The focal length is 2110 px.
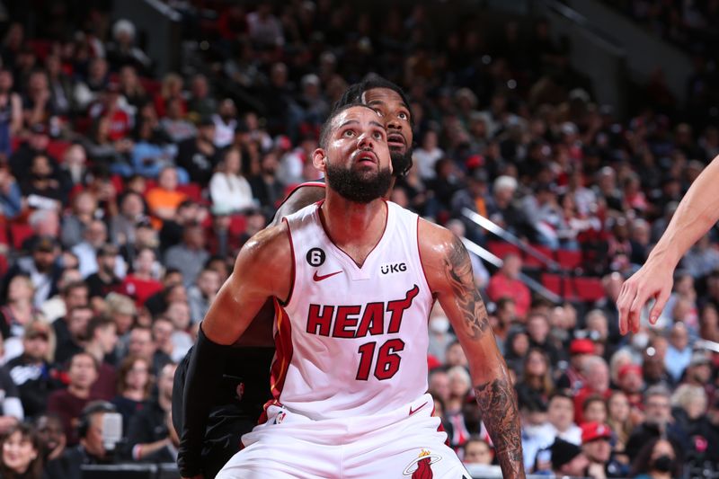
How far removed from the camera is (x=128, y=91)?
23984 millimetres

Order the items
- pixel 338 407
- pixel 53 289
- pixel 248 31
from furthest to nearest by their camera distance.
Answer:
pixel 248 31 → pixel 53 289 → pixel 338 407

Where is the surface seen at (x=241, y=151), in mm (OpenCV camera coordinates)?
(-1320, -984, 23594)

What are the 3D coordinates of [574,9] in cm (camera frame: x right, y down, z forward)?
(416, -445, 4087)

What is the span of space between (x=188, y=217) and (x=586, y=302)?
255 inches

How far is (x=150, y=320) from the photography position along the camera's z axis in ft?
56.4

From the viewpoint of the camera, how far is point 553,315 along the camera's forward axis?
2180 cm

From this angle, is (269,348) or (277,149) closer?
(269,348)

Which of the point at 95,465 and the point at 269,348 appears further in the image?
the point at 95,465

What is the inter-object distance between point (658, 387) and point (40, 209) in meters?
5.63

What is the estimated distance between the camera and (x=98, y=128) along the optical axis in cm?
2220

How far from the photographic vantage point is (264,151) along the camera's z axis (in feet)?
81.0

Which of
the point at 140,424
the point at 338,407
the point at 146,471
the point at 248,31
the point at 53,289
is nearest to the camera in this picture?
the point at 338,407

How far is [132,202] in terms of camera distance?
19750 millimetres

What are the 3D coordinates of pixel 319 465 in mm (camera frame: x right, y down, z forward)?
(-128, 725, 6766)

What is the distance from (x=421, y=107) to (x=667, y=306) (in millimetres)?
6316

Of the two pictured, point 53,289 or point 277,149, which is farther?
point 277,149

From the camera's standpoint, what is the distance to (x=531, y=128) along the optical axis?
32.0 meters

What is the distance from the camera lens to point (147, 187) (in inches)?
845

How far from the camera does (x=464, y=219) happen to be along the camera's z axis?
25.1 m

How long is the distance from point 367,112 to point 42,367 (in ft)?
27.8

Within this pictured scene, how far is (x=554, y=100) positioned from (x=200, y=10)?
6.82 m

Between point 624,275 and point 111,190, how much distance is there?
7704mm
